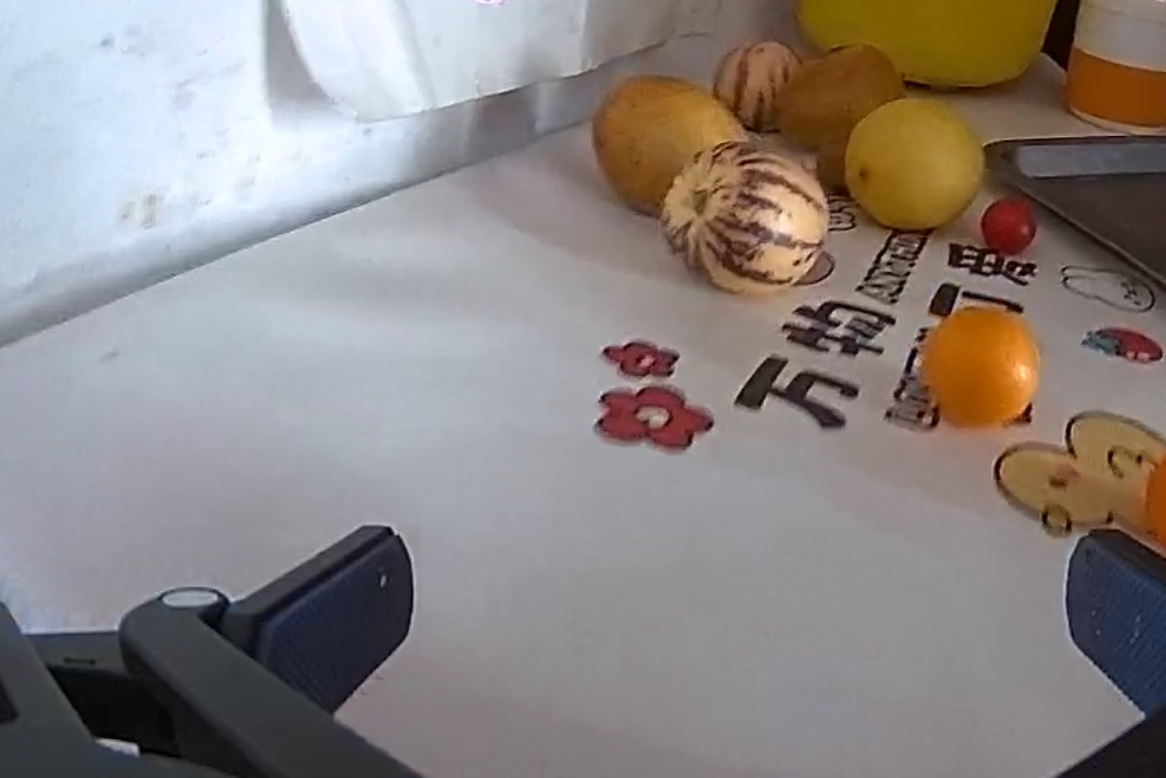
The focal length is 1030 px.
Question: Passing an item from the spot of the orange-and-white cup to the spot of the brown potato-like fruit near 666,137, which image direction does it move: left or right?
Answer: left

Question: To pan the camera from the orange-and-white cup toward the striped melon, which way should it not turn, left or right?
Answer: right

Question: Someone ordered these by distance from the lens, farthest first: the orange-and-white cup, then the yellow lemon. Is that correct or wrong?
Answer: correct

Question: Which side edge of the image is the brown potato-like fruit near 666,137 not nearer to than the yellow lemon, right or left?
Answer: right

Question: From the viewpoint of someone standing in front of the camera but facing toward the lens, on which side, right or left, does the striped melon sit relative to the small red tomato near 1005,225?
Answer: right

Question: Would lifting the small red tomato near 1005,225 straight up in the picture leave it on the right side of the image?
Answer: yes

